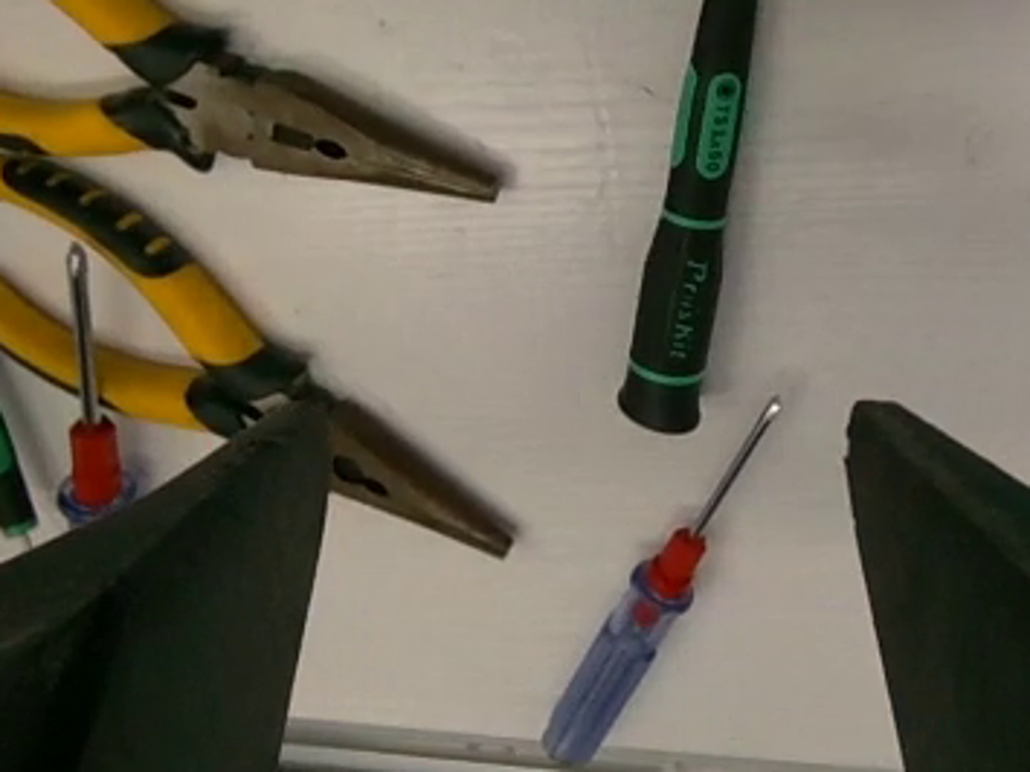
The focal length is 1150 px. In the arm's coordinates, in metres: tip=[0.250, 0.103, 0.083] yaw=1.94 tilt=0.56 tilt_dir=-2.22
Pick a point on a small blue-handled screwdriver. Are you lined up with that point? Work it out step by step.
Small blue-handled screwdriver: pixel (642, 628)
Going straight down, the gripper lands at: (723, 221)
Offset right in the picture ≈ -0.016 m
Offset up in the picture ≈ -0.106 m
Picture right, in the arm's axes = (cos(yaw), sin(yaw)) = (cos(1.94), sin(1.94)) = (-0.361, 0.933)
Picture up, in the arm's axes = (-sin(yaw), cos(yaw)) = (-0.933, -0.361)
Move = offset right × picture right + offset up × picture up = -0.016 × (-0.361, 0.933) + (-0.106) × (-0.933, -0.361) = (0.105, 0.023) m
Target = tip + move = (0.250, 0.103) + (0.105, 0.023) = (0.355, 0.126) m
Distance to move = √(0.105² + 0.023²) = 0.107 m
Lined up (within 0.02 m)? 0.107 ≥ 0.02, so no
